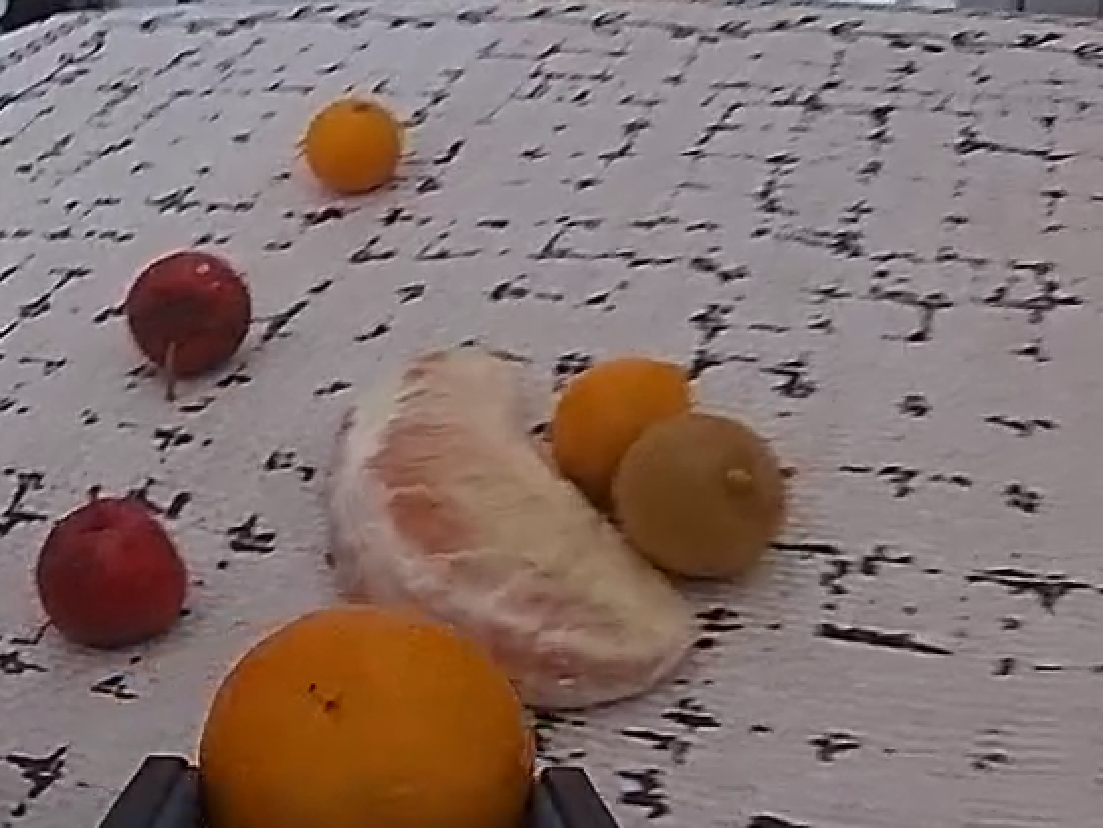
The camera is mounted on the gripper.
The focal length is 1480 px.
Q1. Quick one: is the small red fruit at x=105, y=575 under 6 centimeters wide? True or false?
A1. True.

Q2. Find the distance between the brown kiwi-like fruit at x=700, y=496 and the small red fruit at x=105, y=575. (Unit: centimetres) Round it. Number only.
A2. 10

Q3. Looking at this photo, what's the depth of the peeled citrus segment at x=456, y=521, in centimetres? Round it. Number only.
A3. 23

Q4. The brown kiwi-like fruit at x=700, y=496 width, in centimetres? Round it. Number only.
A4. 3

